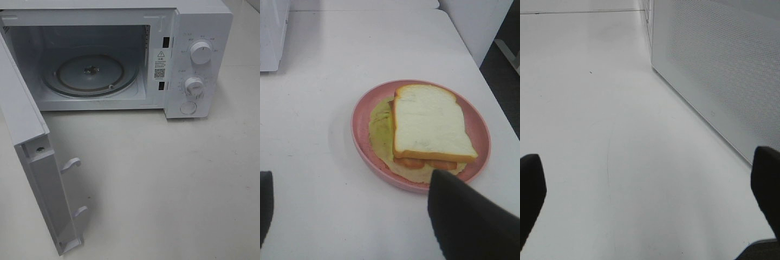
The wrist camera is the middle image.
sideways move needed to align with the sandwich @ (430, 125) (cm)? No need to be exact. 12 to the right
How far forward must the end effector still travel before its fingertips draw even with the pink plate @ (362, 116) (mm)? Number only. 314
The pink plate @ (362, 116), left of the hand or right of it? right
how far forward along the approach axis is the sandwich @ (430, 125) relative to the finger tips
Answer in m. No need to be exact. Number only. 0.26
